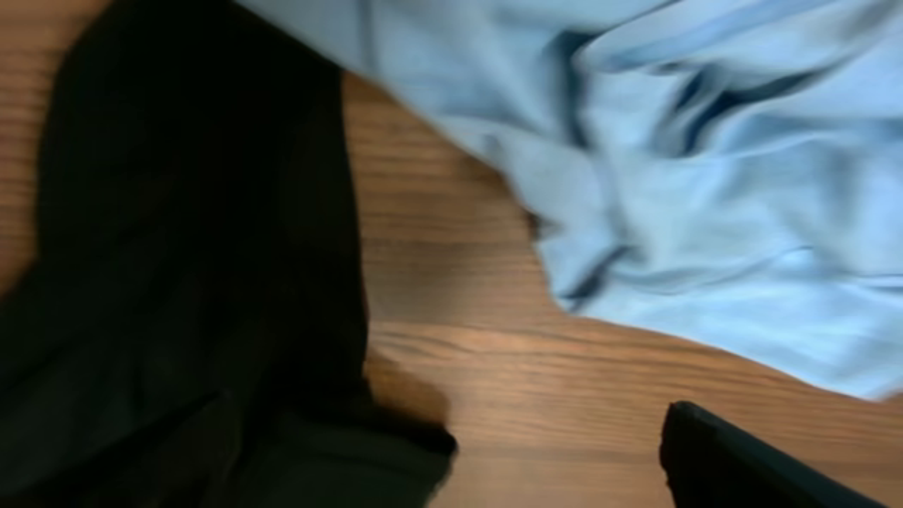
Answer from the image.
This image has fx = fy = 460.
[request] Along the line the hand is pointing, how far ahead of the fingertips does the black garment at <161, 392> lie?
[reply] Around 3.5 inches to go.
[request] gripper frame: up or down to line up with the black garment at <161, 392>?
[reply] The gripper should go down.
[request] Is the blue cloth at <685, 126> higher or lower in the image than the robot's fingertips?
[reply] The blue cloth at <685, 126> is higher in the image.
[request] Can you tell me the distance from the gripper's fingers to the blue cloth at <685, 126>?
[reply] Looks like 6.1 inches.
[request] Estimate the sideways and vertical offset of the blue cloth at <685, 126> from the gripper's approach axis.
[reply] Move the gripper 3.7 inches to the right and 1.5 inches up.
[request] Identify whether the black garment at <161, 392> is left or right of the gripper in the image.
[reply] For the black garment at <161, 392>, it's left.
